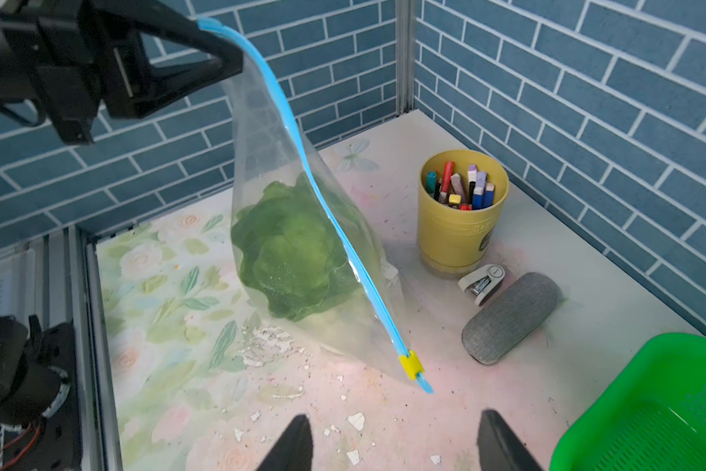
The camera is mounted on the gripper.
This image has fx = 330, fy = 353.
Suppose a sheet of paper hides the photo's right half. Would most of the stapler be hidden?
yes

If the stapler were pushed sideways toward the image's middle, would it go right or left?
left

